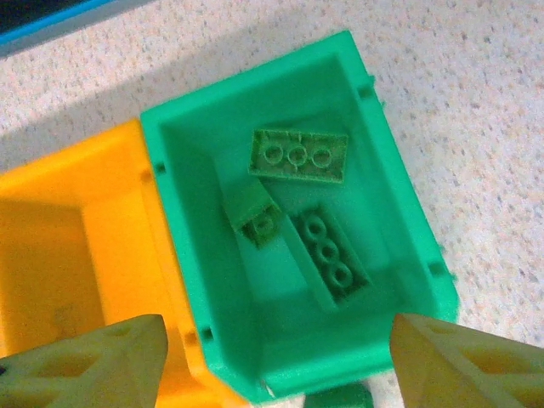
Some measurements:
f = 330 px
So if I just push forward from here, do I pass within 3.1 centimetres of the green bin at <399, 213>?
no
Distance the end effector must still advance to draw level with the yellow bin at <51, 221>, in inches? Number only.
5.6
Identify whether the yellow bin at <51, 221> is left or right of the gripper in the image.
left
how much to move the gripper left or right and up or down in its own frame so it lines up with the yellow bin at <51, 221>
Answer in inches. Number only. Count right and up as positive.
[-6.4, -1.7]
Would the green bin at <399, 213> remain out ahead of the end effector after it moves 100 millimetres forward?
no
